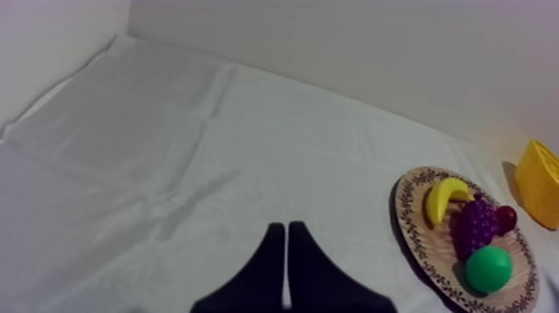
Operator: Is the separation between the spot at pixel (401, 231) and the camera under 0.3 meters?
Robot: no
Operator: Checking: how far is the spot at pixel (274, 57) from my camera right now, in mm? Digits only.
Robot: 663
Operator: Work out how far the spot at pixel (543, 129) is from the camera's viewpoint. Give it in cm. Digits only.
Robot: 68
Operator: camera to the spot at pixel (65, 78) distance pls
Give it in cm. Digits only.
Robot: 46
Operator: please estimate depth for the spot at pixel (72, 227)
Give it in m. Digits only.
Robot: 0.28
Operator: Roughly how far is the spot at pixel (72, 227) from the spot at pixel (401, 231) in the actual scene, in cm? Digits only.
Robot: 41
